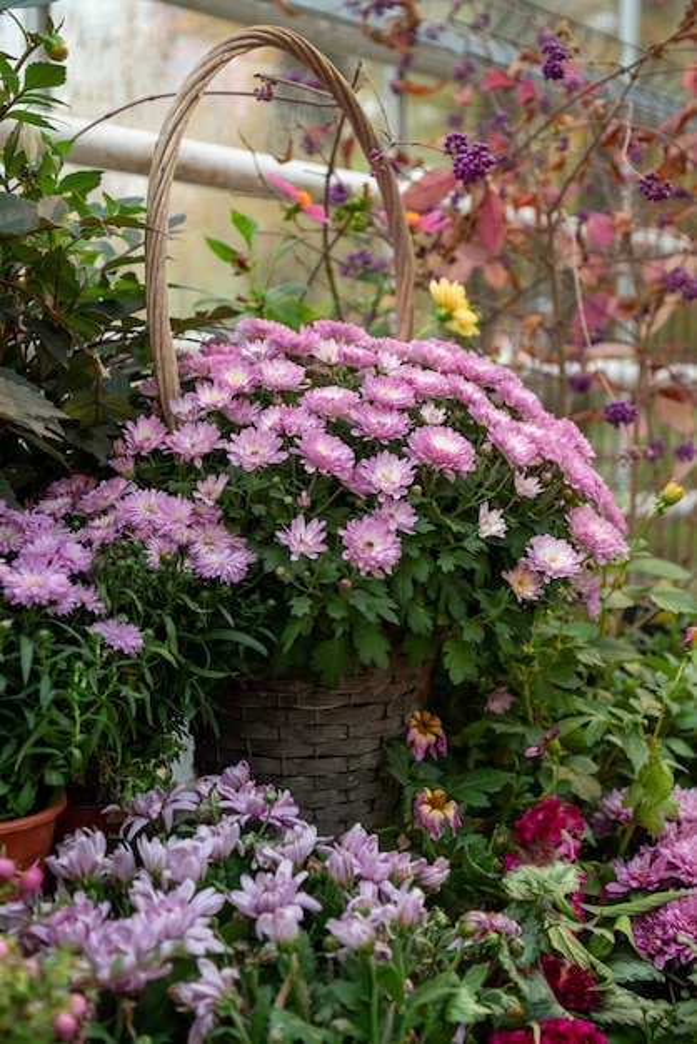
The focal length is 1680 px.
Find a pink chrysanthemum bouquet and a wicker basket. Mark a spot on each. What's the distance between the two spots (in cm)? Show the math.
Pink chrysanthemum bouquet: at (364, 499), depth ≈ 118.9 cm
Wicker basket: at (292, 706), depth ≈ 121.1 cm
Gap across the image ≈ 15.7 cm
Depth gap = 121.1 - 118.9 = 2.2 cm
Total distance = √(gap across the image² + depth gap²) = √(15.7² + 2.2²) = 15.9 cm
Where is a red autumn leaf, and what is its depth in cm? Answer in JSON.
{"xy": [491, 222], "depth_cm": 178.0}
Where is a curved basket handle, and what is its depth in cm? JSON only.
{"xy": [169, 169], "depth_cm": 122.0}
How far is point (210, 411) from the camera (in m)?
1.221
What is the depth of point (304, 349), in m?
1.287
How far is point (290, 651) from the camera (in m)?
1.183
